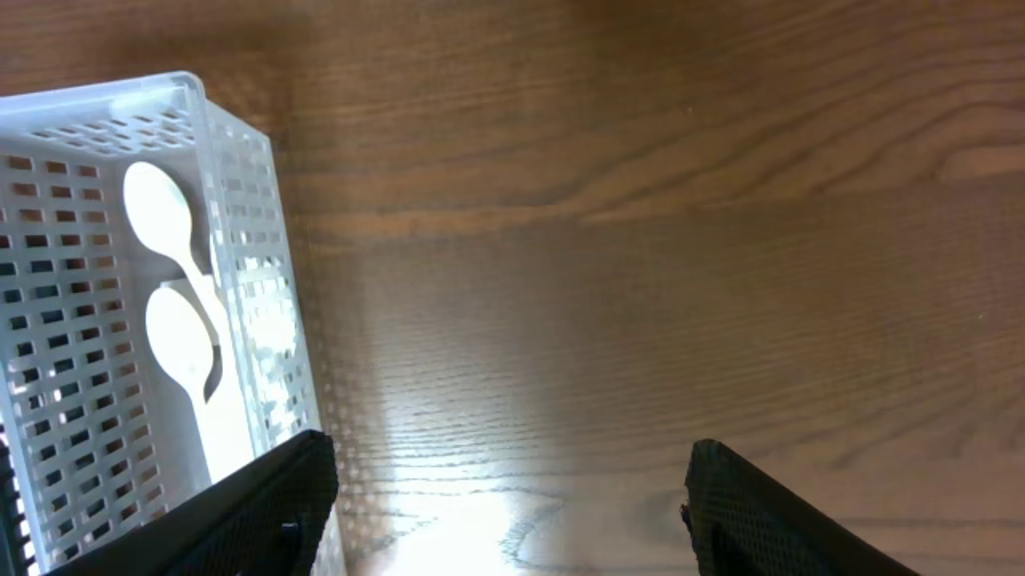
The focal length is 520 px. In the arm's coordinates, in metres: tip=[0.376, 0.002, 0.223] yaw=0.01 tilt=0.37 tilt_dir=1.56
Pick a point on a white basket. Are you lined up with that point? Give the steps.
White basket: pixel (93, 408)
Spot straight below the gripper: (506, 318)
Offset right in the image ≈ -0.233 m
Offset up in the image ≈ -0.048 m
Image right, in the arm's axes = (cos(yaw), sin(yaw)) = (cos(0.01), sin(0.01)) = (1.000, 0.010)
Image up, in the arm's axes = (-sin(yaw), cos(yaw)) = (-0.010, 1.000)
Move = offset right × image right + offset up × image up = -0.233 × (1.000, 0.010) + (-0.048) × (-0.010, 1.000) = (-0.233, -0.050) m
New position = tip + move = (0.376, 0.002) + (-0.233, -0.050) = (0.143, -0.048) m
Length of the move = √((-0.233)² + (-0.050)²) = 0.238 m
Lined up (within 0.02 m)? 0.238 ≥ 0.02, so no
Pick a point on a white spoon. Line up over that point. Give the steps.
White spoon: pixel (154, 200)
Spot straight below the gripper: (506, 318)
Offset right in the image ≈ -0.215 m
Offset up in the image ≈ 0.073 m
Image right, in the arm's axes = (cos(yaw), sin(yaw)) = (cos(0.01), sin(0.01)) = (1.000, 0.010)
Image up, in the arm's axes = (-sin(yaw), cos(yaw)) = (-0.010, 1.000)
Move = offset right × image right + offset up × image up = -0.215 × (1.000, 0.010) + 0.073 × (-0.010, 1.000) = (-0.216, 0.071) m
New position = tip + move = (0.376, 0.002) + (-0.216, 0.071) = (0.160, 0.073) m
Length of the move = √((-0.216)² + 0.071²) = 0.227 m
Lined up to begin with (within 0.02 m)? 0.227 ≥ 0.02, so no
